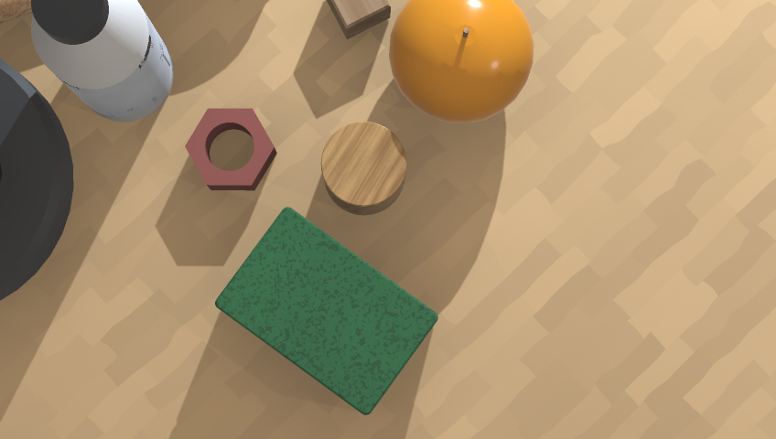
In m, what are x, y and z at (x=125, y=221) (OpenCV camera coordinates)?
(-0.133, 0.001, 0.740)

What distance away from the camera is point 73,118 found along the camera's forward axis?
74.5cm

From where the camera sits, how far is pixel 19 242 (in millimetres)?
703

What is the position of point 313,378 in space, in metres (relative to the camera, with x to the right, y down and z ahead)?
(-0.036, 0.076, 0.698)

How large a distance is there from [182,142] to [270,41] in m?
0.069

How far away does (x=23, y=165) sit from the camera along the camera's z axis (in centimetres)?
70.7

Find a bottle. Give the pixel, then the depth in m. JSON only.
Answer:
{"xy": [104, 55], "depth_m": 0.635}

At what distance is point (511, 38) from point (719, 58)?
12.8 cm

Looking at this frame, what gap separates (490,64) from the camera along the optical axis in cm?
68.7

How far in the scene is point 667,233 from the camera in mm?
742

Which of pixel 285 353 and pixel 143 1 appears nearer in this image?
pixel 285 353

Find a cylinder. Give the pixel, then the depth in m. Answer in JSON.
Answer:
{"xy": [363, 167], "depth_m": 0.704}

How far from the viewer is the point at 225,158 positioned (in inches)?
29.28

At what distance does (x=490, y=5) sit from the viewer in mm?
691

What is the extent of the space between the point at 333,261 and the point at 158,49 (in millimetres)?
131

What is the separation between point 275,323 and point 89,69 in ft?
0.495

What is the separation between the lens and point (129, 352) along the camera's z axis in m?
0.733

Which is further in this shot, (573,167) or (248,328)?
(573,167)
